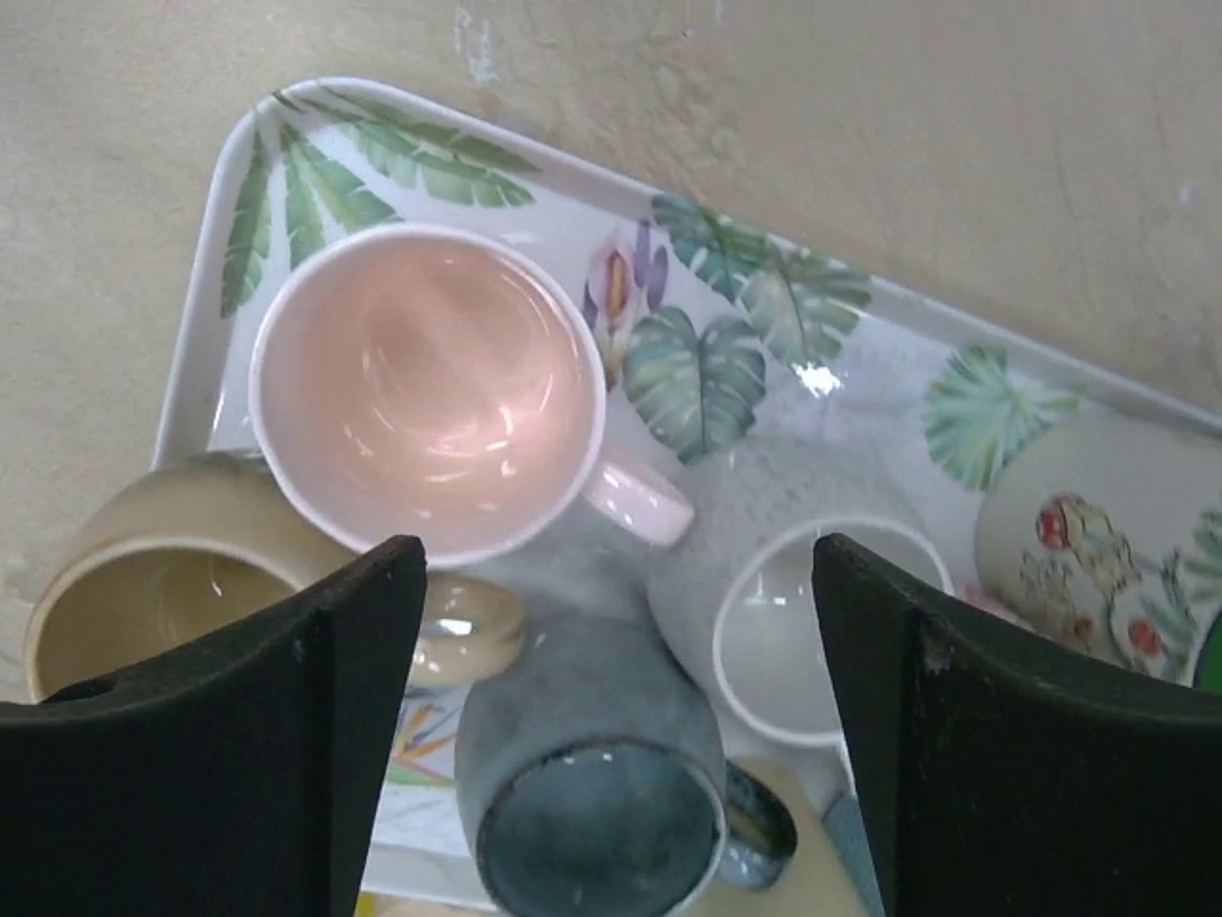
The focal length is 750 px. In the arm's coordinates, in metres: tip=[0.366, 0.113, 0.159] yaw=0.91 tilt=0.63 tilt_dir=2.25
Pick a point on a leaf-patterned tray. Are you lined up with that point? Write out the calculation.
Leaf-patterned tray: pixel (732, 329)
Spot straight below the gripper: (588, 475)
Error right in the picture ≈ 0.066 m
Error up in the picture ≈ 0.027 m
Picture right, in the arm's axes = (cos(yaw), sin(yaw)) = (cos(0.91), sin(0.91)) = (0.614, 0.790)
Picture up, in the arm's axes = (-sin(yaw), cos(yaw)) = (-0.790, 0.614)
Move = error right × picture right + error up × picture up = 0.066 × (0.614, 0.790) + 0.027 × (-0.790, 0.614) = (0.019, 0.069) m
Goal = tip + move = (0.366, 0.113) + (0.019, 0.069) = (0.385, 0.182) m
Length of the move = √(0.019² + 0.069²) = 0.072 m
Lined up (within 0.02 m)? 0.072 ≥ 0.02, so no
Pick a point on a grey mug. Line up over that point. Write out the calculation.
Grey mug: pixel (604, 803)
Spot straight below the gripper: (588, 475)
Error right in the picture ≈ 0.005 m
Error up in the picture ≈ -0.115 m
Picture right, in the arm's axes = (cos(yaw), sin(yaw)) = (cos(0.91), sin(0.91)) = (0.614, 0.790)
Picture up, in the arm's axes = (-sin(yaw), cos(yaw)) = (-0.790, 0.614)
Move = error right × picture right + error up × picture up = 0.005 × (0.614, 0.790) + (-0.115) × (-0.790, 0.614) = (0.094, -0.067) m
Goal = tip + move = (0.366, 0.113) + (0.094, -0.067) = (0.460, 0.046) m
Length of the move = √(0.094² + (-0.067)²) = 0.115 m
Lined up already (within 0.02 m)? 0.115 ≥ 0.02, so no
